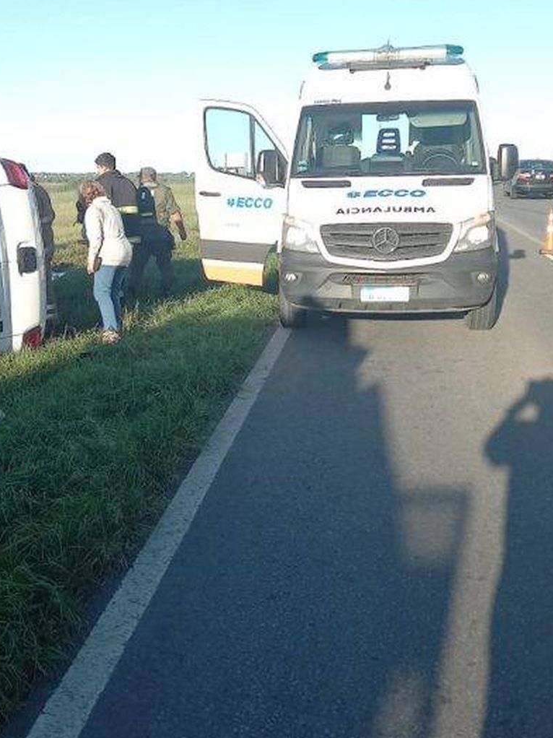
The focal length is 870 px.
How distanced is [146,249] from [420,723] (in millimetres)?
8942

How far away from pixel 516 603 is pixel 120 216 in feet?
20.4

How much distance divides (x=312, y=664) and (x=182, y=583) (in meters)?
0.77

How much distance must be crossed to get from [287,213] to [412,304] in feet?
5.07

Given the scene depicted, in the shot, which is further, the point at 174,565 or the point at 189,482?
the point at 189,482

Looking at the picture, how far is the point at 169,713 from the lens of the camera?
9.65 feet

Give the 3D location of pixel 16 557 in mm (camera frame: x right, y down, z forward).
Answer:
(-1121, 807, 3711)

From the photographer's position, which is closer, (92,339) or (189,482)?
(189,482)

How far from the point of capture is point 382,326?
382 inches

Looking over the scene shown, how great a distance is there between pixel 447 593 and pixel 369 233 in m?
5.21

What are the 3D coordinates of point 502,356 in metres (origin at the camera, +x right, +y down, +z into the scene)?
(2.02, -0.13, 8.23)

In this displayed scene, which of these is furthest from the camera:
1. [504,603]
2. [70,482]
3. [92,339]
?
[92,339]

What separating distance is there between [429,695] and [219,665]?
2.39 ft

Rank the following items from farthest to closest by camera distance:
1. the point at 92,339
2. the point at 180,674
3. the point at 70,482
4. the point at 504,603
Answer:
the point at 92,339 → the point at 70,482 → the point at 504,603 → the point at 180,674

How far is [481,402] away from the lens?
6683 millimetres

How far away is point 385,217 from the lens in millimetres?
8422

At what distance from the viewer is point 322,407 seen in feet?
21.2

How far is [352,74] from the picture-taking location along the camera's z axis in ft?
31.1

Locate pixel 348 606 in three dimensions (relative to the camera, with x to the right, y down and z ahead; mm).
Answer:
(278, 952, 3645)

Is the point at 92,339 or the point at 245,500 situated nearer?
the point at 245,500

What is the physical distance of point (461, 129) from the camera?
30.6ft

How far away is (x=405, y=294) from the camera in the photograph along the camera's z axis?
332 inches

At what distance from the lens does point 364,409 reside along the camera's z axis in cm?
642
